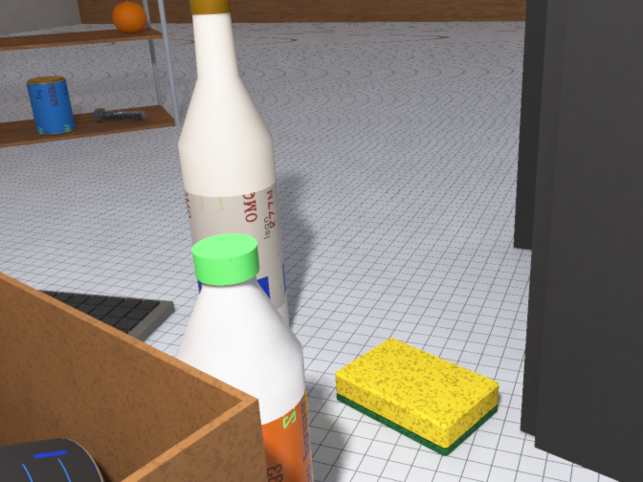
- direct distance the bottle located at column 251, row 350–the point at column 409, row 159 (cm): 87
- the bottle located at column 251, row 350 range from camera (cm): 32
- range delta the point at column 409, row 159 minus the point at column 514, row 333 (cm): 54
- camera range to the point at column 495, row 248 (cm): 79
